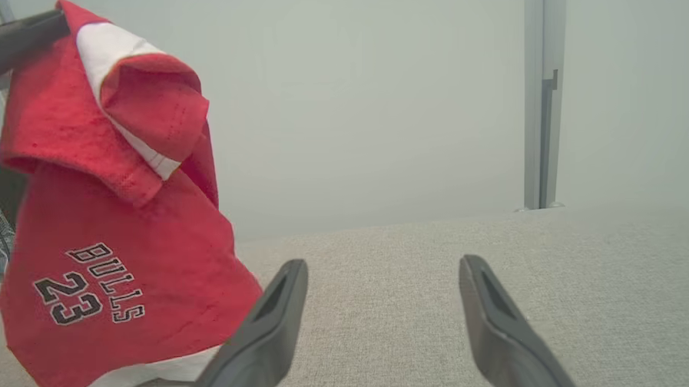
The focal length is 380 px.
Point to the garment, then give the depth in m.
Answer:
(110, 266), 0.252 m

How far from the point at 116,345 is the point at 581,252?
399 millimetres

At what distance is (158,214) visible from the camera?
257mm

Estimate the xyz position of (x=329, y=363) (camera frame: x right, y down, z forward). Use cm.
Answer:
(-1.1, 12.5, 27.0)

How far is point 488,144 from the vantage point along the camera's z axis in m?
0.720

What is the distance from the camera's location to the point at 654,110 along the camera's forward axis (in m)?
0.645

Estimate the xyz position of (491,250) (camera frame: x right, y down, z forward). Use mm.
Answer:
(153, 59, 378)

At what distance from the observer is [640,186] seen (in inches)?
27.33

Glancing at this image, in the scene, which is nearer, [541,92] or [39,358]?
[39,358]

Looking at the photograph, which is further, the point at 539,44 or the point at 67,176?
the point at 539,44

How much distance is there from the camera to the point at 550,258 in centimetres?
34.5

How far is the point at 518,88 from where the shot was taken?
678 millimetres

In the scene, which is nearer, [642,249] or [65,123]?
[65,123]

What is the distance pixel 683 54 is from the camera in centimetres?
60.7

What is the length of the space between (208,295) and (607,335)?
0.286 m

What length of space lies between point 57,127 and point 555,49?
70.1cm

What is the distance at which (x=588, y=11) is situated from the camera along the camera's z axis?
0.617 meters

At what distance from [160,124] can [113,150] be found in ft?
0.095
